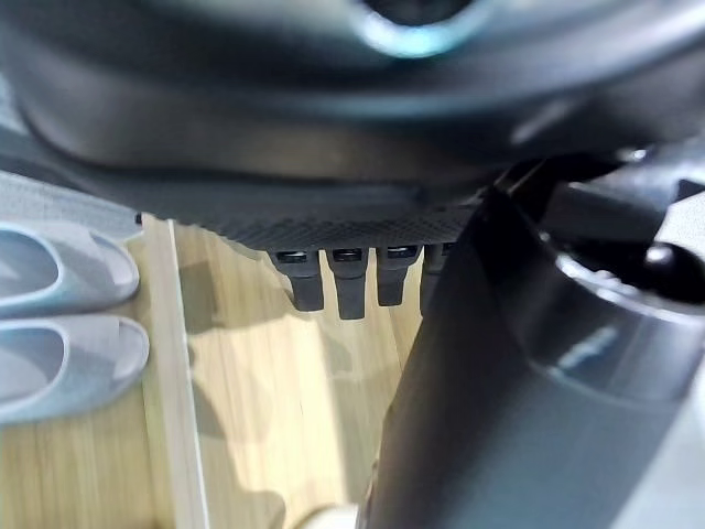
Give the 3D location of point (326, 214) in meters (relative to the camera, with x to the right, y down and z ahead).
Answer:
(-0.008, -0.013, 0.066)

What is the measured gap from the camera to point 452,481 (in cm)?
6.3

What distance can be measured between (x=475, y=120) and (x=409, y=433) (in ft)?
0.199

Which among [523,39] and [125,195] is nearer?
[523,39]

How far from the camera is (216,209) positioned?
64 millimetres

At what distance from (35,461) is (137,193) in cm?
44.3

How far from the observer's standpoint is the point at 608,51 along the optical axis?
39 mm

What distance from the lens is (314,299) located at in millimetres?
156

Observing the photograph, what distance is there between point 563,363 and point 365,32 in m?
0.051

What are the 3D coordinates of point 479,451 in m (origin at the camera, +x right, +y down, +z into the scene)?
(0.019, 0.030, 0.059)

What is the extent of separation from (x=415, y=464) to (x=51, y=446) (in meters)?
0.457

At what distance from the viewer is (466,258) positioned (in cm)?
6.1

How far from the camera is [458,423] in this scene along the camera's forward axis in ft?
0.200

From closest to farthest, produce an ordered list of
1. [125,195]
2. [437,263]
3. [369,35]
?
[369,35] < [125,195] < [437,263]

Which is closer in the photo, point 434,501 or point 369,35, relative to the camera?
point 369,35

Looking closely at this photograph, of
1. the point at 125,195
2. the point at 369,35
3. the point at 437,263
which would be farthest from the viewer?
the point at 437,263

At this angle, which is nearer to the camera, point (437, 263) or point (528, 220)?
point (528, 220)

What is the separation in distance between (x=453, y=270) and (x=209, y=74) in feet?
0.159

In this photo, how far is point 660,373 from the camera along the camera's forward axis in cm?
4.7

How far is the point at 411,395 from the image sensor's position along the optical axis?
7.2cm

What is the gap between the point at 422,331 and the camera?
72 mm

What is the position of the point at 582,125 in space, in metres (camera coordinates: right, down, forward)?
(0.029, -0.021, 0.046)
